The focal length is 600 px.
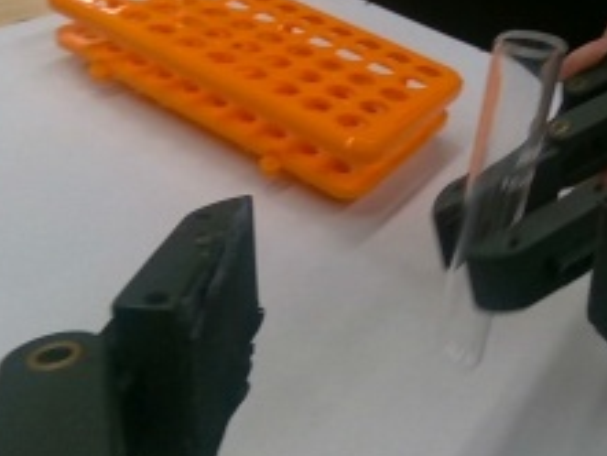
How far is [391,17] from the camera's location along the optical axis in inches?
21.29

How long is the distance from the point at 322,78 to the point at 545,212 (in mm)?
223

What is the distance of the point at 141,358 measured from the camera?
75mm

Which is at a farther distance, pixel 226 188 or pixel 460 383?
pixel 226 188

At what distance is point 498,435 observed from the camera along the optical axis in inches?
9.27

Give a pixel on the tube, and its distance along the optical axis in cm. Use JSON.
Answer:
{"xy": [504, 160], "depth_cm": 13.4}

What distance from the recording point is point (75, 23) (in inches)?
15.96

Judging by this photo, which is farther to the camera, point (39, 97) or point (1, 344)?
point (39, 97)

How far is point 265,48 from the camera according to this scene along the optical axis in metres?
0.36

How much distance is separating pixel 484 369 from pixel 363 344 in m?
0.06

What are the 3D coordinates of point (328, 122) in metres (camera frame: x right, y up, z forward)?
(0.013, 0.054, 0.307)

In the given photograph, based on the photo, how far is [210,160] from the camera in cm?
35.1

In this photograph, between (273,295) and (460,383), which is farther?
(273,295)

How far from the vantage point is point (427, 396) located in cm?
24.7

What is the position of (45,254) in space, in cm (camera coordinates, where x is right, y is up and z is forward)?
(-11.7, -1.2, 28.5)

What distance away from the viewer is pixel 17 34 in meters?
0.43

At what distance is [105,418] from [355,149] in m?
0.25
